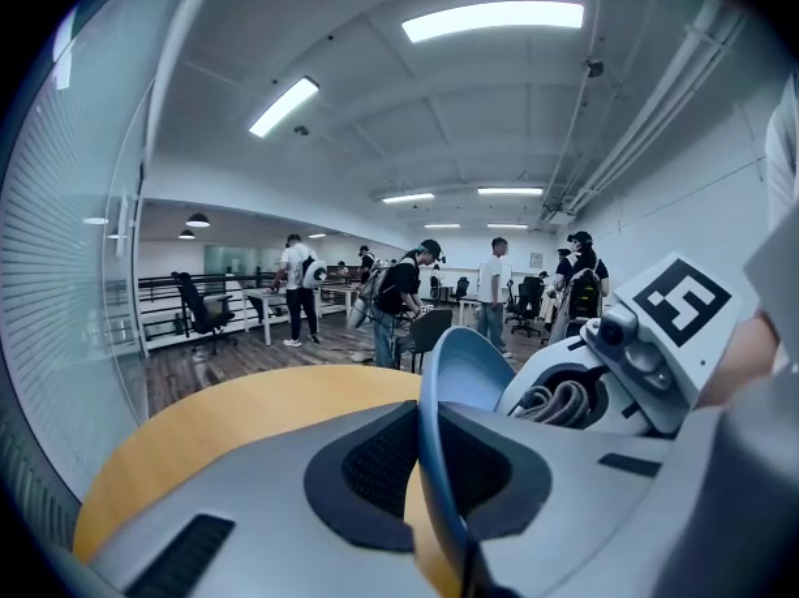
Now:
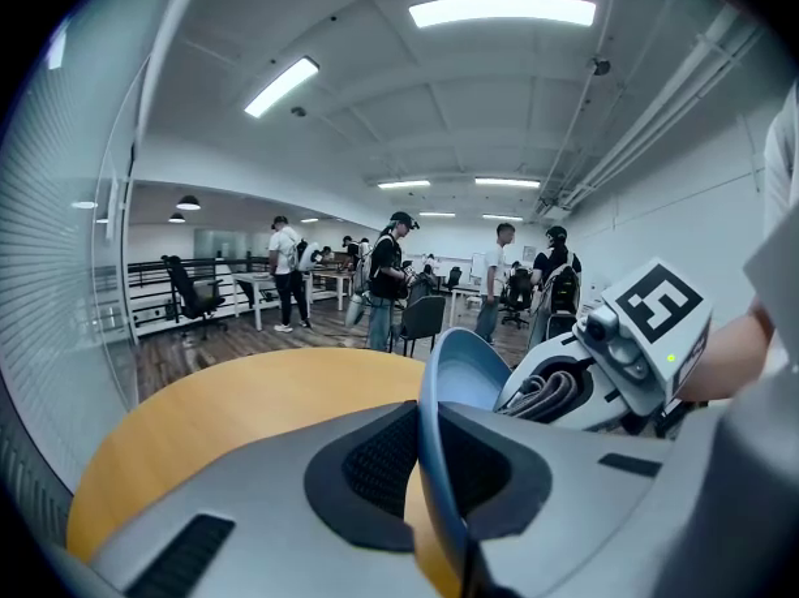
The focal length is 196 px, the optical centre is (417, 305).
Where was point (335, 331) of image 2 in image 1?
[344, 345]
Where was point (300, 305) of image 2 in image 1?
[310, 319]
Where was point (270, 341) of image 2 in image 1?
[279, 356]
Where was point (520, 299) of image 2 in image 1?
[529, 306]
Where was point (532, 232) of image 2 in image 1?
[539, 239]
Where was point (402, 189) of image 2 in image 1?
[406, 203]
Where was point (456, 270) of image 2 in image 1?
[464, 280]
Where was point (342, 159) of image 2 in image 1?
[346, 175]
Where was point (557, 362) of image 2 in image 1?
moved
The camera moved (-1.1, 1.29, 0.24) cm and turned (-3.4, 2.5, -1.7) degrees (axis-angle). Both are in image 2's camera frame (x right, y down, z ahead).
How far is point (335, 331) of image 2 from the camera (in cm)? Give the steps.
Match in image 1: (344, 345)
Lens distortion: small
Without the rotation = (344, 345) rotated by (3.4, -2.5, 1.7) degrees = (334, 331)
Parallax in x = 334 - 335 = -1 px, too small to triangulate
Depth ≈ 278.3 cm
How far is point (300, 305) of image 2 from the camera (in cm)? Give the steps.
Match in image 1: (310, 319)
Lens distortion: too large to triangulate
Depth ≈ 266.6 cm
